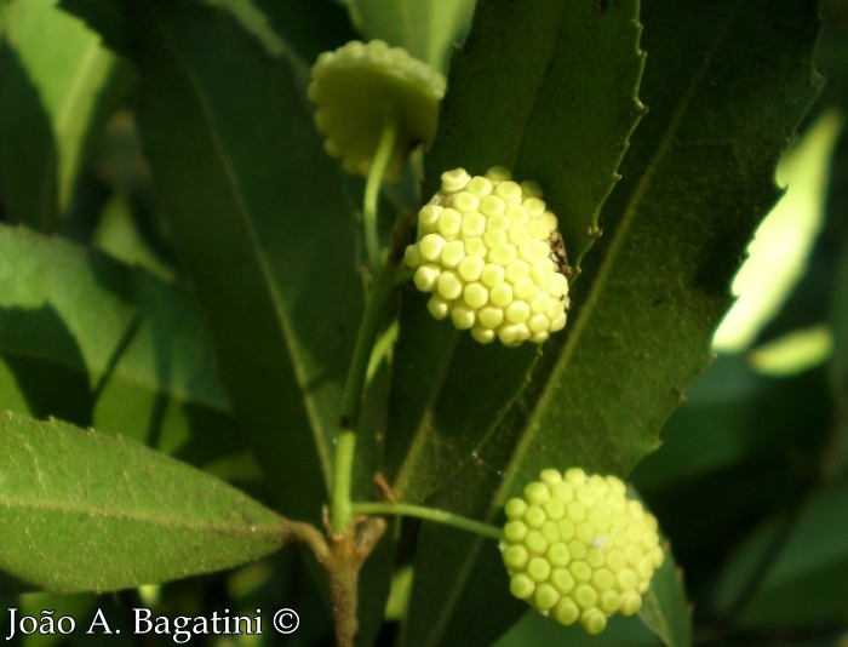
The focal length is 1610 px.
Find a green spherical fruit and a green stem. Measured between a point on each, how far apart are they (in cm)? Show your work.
Green spherical fruit: at (492, 258), depth ≈ 9.8 cm
Green stem: at (355, 398), depth ≈ 10.6 cm
Gap in the image plane ≈ 1.2 cm
Depth gap = 10.6 - 9.8 = 0.8 cm
Total distance = √(gap in the image plane² + depth gap²) = √(1.2² + 0.8²) = 1.4 cm
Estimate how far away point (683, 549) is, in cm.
15.7
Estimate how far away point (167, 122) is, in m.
0.12
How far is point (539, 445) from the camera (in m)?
0.11
